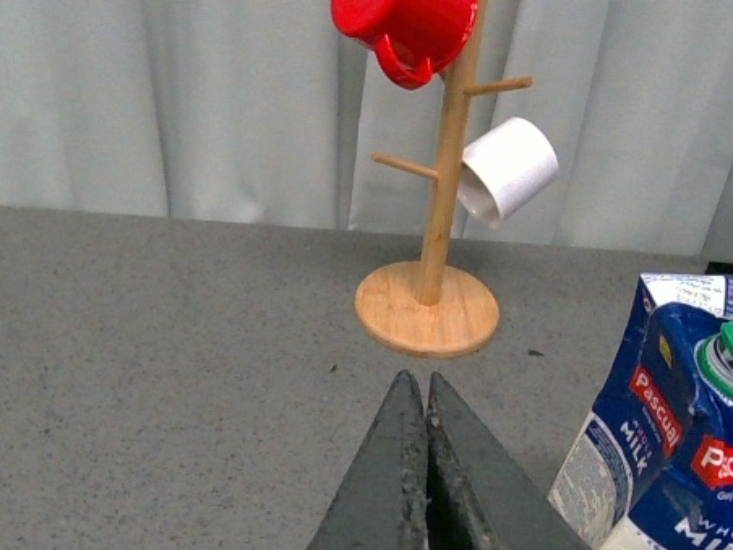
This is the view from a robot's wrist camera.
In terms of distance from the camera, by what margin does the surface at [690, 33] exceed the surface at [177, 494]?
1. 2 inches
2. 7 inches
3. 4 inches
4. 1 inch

2.

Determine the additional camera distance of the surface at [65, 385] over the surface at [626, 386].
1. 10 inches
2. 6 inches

2.

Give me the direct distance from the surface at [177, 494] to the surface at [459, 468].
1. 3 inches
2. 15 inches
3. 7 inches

2.

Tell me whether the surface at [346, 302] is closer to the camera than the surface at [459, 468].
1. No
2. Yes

1.

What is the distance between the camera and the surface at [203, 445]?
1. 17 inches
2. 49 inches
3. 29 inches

1.

